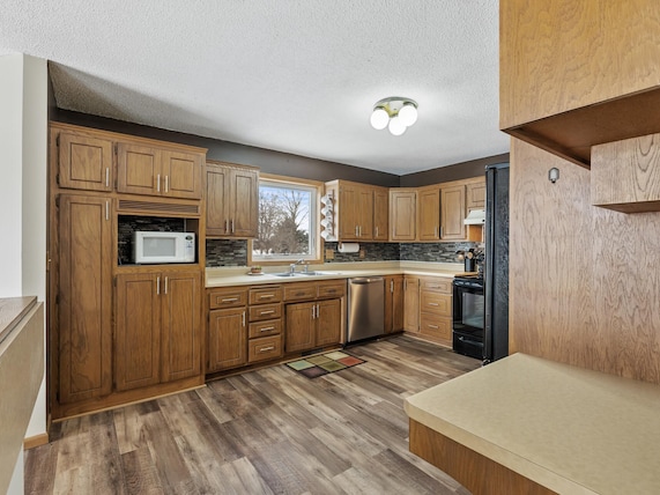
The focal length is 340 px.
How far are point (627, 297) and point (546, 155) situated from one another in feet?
1.81

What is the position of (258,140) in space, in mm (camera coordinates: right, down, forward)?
(-828, -1234, 3879)

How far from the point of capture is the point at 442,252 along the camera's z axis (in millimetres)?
5154

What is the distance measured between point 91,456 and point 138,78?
2.53 meters

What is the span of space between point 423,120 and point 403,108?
67 cm

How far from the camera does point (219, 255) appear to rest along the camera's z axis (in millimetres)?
3815

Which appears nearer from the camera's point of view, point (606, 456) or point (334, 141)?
point (606, 456)

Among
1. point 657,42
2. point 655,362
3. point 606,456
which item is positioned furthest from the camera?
point 655,362

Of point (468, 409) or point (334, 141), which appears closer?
point (468, 409)

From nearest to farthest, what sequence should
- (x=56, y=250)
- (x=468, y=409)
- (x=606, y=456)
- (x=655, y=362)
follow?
(x=606, y=456), (x=468, y=409), (x=655, y=362), (x=56, y=250)

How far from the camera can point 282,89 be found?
2.60 metres

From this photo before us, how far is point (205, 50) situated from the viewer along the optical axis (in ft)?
6.81

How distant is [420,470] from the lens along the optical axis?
1965 mm

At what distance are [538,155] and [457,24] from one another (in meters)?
1.03

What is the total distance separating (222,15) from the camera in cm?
177

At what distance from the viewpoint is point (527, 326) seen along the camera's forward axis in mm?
1308

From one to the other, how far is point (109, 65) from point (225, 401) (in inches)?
103

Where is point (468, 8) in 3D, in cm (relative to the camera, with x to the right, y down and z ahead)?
(71, -122, 173)

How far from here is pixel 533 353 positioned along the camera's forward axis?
1.29 m

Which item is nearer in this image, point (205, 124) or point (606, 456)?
point (606, 456)

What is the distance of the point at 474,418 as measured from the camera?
0.80m

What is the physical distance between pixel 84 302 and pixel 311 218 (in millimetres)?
2915

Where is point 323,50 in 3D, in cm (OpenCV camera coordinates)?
(-4, -122, 208)
